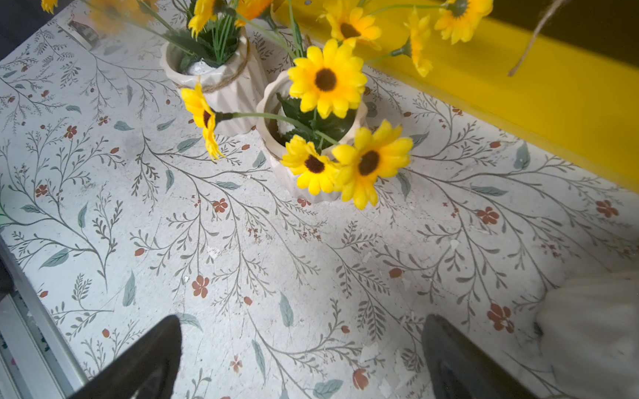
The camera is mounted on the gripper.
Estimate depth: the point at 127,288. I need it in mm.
237

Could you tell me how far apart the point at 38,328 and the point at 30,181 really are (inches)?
6.8

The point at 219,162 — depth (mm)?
272

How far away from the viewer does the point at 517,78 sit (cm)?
25.8

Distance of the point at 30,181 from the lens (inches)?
11.4

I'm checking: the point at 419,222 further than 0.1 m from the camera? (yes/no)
Yes.

